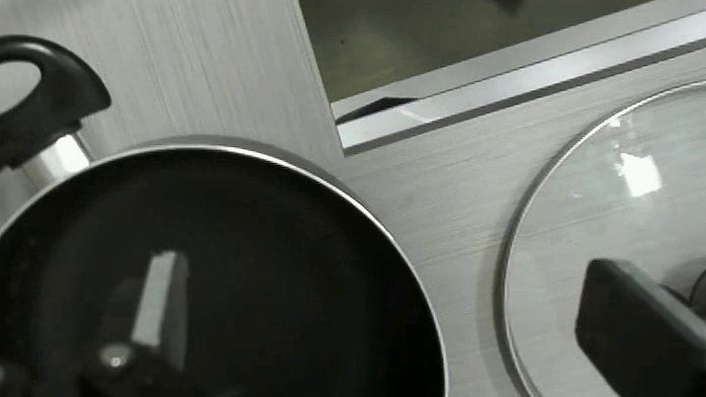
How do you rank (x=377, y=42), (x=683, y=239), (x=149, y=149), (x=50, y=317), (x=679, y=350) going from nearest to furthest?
(x=679, y=350) → (x=149, y=149) → (x=50, y=317) → (x=683, y=239) → (x=377, y=42)

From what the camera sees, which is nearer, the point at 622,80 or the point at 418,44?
the point at 622,80

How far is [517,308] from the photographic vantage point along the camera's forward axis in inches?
18.64

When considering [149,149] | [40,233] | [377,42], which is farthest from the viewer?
[377,42]

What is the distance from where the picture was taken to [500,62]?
1.27 m

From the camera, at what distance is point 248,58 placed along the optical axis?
438mm

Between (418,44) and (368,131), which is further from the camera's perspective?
(418,44)

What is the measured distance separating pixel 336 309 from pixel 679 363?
0.33 metres

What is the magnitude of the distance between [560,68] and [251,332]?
9.88 inches

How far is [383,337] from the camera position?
44.4 cm

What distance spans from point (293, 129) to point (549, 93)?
6.02 inches

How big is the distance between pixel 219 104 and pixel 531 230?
20.7 centimetres

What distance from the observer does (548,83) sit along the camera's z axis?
45.2 cm

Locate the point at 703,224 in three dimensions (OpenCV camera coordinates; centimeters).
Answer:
(20.7, 1.6, 47.2)

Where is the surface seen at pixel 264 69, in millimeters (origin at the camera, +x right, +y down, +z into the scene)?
(-55, -79, 440)

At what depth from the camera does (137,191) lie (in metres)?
0.42

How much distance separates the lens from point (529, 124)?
455 millimetres

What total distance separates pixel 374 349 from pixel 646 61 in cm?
23.3

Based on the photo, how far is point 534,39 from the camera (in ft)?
4.34

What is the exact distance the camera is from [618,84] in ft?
1.49

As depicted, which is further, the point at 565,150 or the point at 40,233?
the point at 565,150

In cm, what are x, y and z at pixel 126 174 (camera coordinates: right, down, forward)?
(-13.0, -1.4, 40.3)

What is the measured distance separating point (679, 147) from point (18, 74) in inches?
15.84
